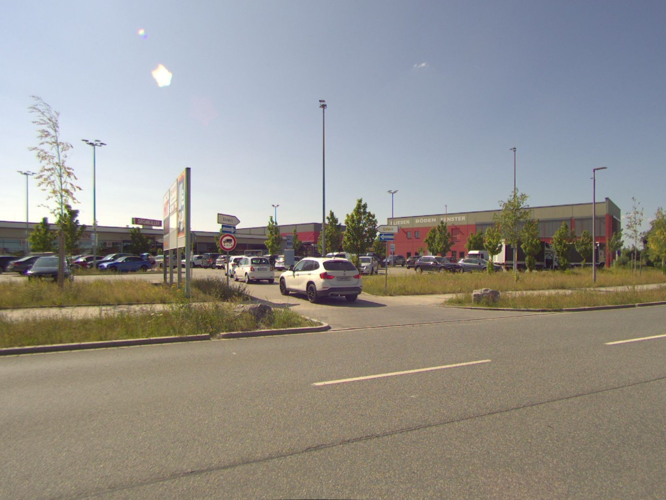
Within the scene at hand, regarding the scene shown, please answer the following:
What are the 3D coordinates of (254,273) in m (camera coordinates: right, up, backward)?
(-4.39, -1.24, -22.68)

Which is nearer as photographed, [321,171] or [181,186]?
[181,186]

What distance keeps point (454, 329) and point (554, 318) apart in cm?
377

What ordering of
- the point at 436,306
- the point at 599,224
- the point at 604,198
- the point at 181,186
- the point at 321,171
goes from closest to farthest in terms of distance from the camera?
1. the point at 436,306
2. the point at 181,186
3. the point at 321,171
4. the point at 604,198
5. the point at 599,224

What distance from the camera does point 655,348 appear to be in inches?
277

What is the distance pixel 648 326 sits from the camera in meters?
9.66

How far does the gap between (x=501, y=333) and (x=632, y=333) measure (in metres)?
2.66

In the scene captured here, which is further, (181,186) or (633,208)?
(633,208)

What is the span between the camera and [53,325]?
28.5 ft

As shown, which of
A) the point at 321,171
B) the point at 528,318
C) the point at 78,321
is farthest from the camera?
the point at 321,171

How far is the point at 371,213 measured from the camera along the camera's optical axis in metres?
26.2

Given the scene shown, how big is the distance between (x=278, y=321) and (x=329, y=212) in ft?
111

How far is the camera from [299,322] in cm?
949

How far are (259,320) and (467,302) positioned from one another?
25.9 feet

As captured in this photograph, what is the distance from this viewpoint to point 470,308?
43.1 feet

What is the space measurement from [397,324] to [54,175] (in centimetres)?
1226

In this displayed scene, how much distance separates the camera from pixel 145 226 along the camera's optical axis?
239 feet

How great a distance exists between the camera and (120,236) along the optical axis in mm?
73639

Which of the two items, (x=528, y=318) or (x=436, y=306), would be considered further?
(x=436, y=306)

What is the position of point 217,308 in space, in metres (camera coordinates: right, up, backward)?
(-2.56, -1.26, -8.97)

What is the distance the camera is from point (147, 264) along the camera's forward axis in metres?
36.6

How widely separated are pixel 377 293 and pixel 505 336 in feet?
29.4

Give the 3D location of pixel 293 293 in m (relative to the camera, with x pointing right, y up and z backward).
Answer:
(-1.61, -1.68, -16.40)
